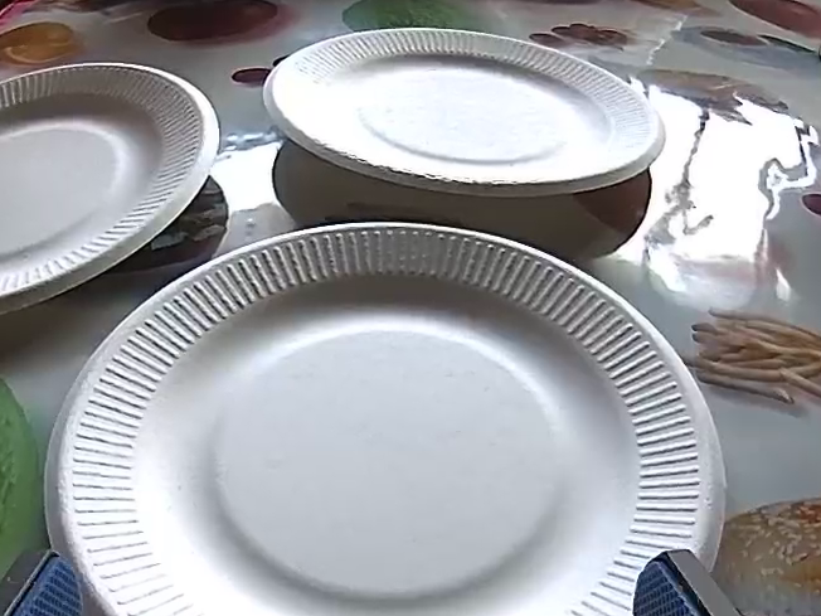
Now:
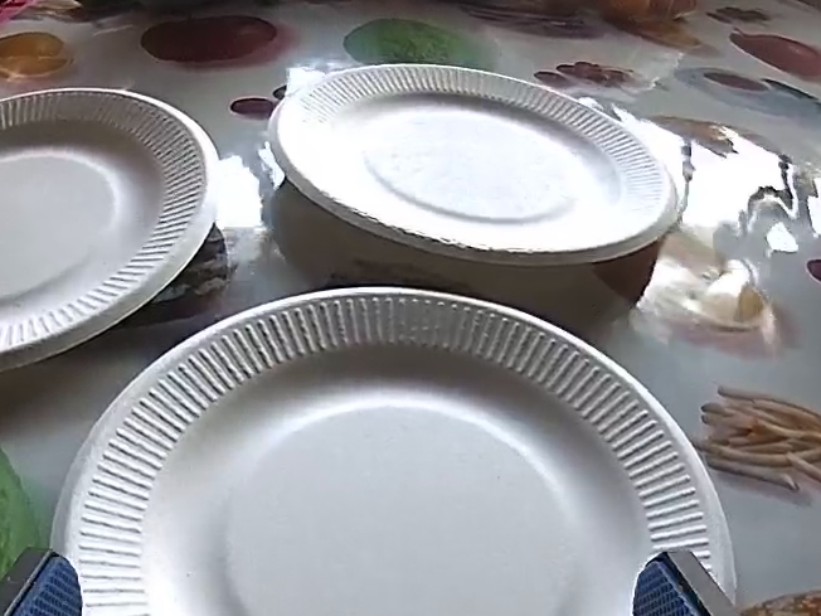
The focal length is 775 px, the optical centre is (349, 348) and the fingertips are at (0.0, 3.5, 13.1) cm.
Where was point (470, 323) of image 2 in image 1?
[457, 251]
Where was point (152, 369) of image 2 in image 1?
[148, 303]
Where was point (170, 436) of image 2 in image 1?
[165, 361]
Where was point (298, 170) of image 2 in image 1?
[293, 124]
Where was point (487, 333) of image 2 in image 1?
[476, 260]
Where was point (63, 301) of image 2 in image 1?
[67, 249]
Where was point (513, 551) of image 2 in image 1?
[500, 459]
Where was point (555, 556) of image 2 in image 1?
[543, 463]
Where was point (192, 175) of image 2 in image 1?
[190, 133]
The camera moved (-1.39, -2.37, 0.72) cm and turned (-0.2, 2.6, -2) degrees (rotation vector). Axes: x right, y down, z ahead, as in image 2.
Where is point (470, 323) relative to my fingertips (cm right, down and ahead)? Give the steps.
Match in image 1: (457, 251)
Lens distortion: small
Without the rotation = (457, 251) rotated by (0.2, -2.6, 2) degrees = (425, 252)
Shift in y = 252 − 323 = -71 px
Pixels from centre = 252 − 348 = -96 px
Depth = (focal length × move down − pixels from centre × move ahead) / shift = (775 × (-2.37) − (-96) × 0.72) / (-71) = (-1836.75 − (-69.12)) / (-71) = -1767.63 / (-71) = 24.9 cm
Right of the camera = (x − centre x) × depth / focal length = (470 − 349) × 24.9 / 775 = 3.9 cm
Down from the camera = (y − centre y) × depth / focal length = (323 − 348) × 24.9 / 775 = -0.8 cm
From the fingertips = (right, down, depth) − fingertips = (3.9, -0.8, 24.9) − (0.0, 3.5, 13.1) = (3.9, -4.3, 11.8) cm
Is that point where the fingertips would close? no
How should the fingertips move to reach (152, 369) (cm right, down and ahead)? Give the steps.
Match in image 1: (148, 303)
Lens distortion: small
Without the rotation = (148, 303) rotated by (0.2, -2.6, 2) degrees = (112, 292)
Shift in y = 292 − 369 = -77 px
Pixels from centre = 292 − 348 = -56 px
Depth = (focal length × move down − pixels from centre × move ahead) / shift = (775 × (-2.37) − (-56) × 0.72) / (-77) = (-1836.75 − (-40.32)) / (-77) = -1796.43 / (-77) = 23.3 cm
Right of the camera ≈ -6.1 cm
Down from the camera ≈ 0.7 cm
From the fingertips = (right, down, depth) − fingertips = (-6.1, 0.7, 23.3) − (0.0, 3.5, 13.1) = (-6.1, -2.8, 10.2) cm
Is that point where the fingertips would close? no
